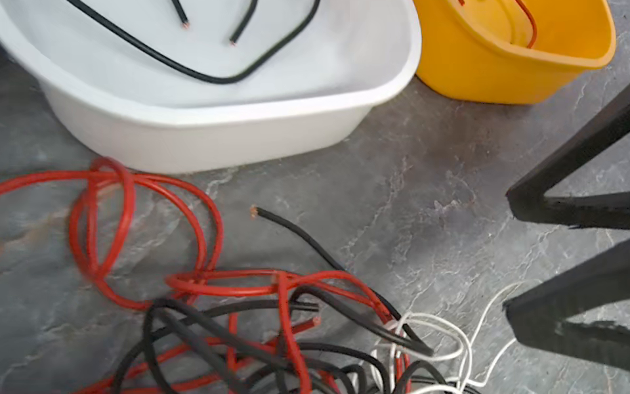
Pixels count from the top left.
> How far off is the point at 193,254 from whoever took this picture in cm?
Approximately 22.1 centimetres
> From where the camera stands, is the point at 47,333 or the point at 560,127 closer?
The point at 47,333
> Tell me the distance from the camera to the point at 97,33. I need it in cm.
Approximately 24.8 centimetres
